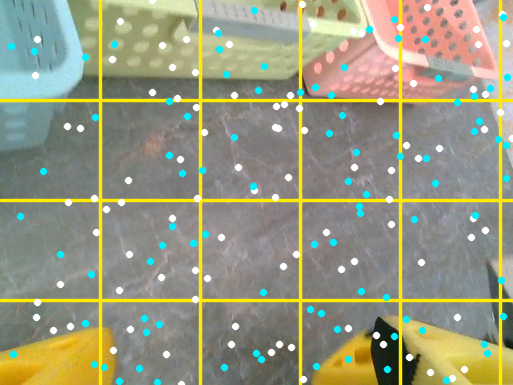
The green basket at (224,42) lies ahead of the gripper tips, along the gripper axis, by 6.6 inches.
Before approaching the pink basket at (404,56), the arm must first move 4.8 inches right and 2.3 inches up.
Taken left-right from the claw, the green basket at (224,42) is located 0.5 inches left.
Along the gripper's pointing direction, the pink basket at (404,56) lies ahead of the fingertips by 8.7 inches.
